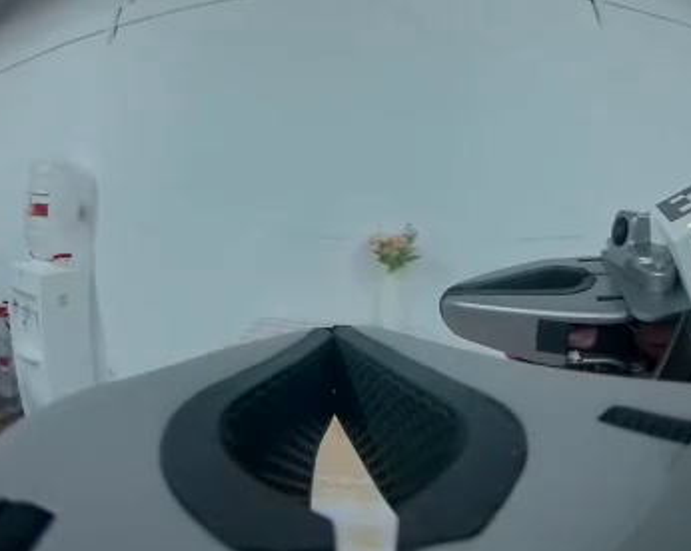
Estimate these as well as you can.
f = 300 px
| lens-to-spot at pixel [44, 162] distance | 93.6 cm |
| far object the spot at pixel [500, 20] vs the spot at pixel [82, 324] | The spot at pixel [82, 324] |
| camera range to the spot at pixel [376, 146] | 100.0 cm |
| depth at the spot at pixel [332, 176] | 103.6 cm |
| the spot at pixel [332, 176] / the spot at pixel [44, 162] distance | 133.5 cm |
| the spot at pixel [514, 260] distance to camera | 101.4 cm |
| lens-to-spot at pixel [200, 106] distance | 103.5 cm |
